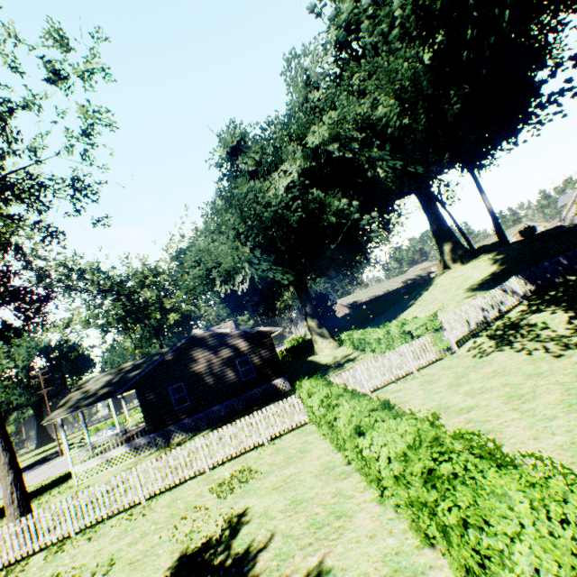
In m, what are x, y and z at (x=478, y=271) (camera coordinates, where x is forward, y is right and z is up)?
(25.94, 17.06, 1.50)

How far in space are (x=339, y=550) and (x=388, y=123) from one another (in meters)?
28.2

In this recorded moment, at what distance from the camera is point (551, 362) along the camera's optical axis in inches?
361

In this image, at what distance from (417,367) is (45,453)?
245 ft

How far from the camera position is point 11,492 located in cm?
1163

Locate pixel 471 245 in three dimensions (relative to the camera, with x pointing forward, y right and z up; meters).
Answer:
(43.19, 27.33, 6.41)

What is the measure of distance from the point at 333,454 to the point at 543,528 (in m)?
7.35

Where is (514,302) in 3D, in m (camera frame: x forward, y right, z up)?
(15.19, 11.89, -0.74)

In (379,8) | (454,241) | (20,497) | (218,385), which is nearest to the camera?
(379,8)

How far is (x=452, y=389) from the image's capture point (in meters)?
10.2

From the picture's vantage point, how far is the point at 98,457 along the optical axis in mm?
18984

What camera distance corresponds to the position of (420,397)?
418 inches

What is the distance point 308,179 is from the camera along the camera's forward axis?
80.8 ft

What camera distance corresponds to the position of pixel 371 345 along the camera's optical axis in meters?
22.4

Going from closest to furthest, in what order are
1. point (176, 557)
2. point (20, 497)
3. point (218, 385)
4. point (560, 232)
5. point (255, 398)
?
point (176, 557) → point (20, 497) → point (218, 385) → point (255, 398) → point (560, 232)

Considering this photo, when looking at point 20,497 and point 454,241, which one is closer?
point 20,497

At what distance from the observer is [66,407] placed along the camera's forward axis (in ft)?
64.9

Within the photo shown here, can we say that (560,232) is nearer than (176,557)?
No

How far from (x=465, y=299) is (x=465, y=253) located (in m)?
12.7

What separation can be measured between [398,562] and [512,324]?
13284 millimetres

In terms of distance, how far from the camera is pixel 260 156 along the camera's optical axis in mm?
27344

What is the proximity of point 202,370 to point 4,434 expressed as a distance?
10.6 metres

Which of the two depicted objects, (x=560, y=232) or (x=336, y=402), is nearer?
(x=336, y=402)
